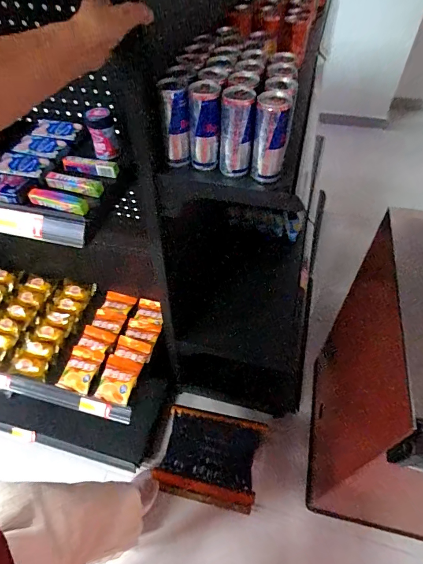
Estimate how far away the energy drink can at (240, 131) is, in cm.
61.8
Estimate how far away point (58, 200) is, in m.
0.585
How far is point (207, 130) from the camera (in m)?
0.613
